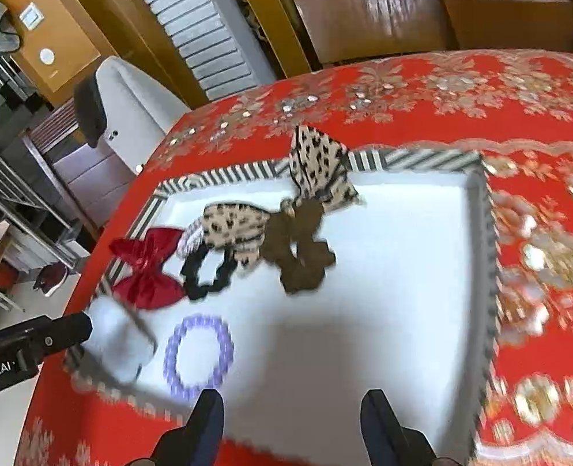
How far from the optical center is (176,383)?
0.238 meters

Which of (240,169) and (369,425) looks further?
(240,169)

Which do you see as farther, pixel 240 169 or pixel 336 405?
pixel 240 169

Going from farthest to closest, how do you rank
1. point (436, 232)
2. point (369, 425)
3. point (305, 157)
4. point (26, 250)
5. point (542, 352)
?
point (26, 250) → point (305, 157) → point (436, 232) → point (542, 352) → point (369, 425)

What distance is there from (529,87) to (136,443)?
1.791 feet

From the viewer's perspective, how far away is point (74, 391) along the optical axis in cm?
28.2

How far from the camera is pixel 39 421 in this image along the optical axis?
0.903 feet

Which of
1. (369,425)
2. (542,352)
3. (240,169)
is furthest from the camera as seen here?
(240,169)

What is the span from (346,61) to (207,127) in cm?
53.6

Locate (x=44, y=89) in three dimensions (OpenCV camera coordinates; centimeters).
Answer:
(-84.0, -56.8, 98.5)

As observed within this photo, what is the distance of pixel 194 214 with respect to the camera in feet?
1.225

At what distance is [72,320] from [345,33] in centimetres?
90.3

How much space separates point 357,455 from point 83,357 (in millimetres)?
257

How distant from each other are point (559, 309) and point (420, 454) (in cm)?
17.0

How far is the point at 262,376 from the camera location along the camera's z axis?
218mm

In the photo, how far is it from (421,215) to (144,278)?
0.792 feet

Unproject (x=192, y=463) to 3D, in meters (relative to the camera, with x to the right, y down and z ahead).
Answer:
(-0.024, 0.055, 0.071)

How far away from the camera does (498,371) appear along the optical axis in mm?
166

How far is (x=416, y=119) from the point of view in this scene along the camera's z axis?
35.2cm

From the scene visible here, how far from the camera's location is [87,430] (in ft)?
0.803

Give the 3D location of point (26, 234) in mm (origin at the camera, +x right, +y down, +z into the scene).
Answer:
(-1739, -91, 1944)

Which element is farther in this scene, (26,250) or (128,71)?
(26,250)

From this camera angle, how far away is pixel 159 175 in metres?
0.491
